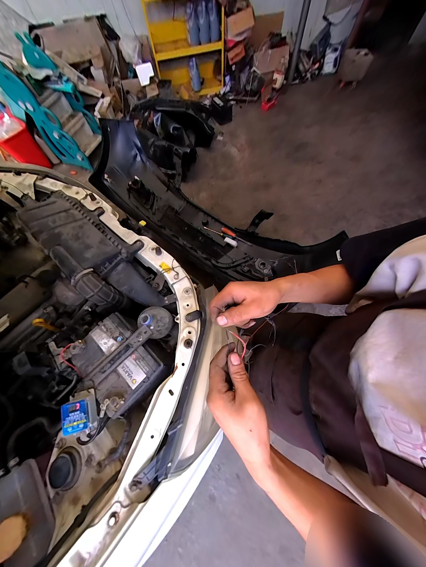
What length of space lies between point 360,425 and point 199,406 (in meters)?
0.346

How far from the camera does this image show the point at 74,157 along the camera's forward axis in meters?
2.034

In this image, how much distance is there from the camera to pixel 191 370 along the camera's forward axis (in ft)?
1.603

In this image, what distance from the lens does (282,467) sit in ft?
0.746

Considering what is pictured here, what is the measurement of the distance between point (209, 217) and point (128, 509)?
1.473 metres

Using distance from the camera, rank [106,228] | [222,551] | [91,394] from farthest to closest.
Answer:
[222,551], [106,228], [91,394]

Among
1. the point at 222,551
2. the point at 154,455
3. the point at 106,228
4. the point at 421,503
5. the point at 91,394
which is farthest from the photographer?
the point at 222,551

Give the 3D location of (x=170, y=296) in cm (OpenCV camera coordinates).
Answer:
(-15.4, 4.6, 67.2)

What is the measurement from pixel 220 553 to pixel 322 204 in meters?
2.660

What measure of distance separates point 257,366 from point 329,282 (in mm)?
380

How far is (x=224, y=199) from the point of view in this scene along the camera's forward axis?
198.9 centimetres

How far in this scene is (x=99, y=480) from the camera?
1.464 ft

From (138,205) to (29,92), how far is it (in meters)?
1.303

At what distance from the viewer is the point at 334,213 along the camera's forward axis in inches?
68.94

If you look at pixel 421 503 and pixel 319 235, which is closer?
pixel 421 503

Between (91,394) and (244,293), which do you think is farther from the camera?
(91,394)

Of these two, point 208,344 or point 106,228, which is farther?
point 106,228

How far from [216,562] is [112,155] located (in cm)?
274.1

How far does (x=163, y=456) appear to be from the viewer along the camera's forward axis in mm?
394

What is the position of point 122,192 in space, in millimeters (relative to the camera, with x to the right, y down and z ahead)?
(-750, -754, 1526)

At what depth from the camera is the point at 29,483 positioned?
0.463 meters

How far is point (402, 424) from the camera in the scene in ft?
0.522

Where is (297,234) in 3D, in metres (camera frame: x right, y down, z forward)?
(0.758, -0.444, 1.659)
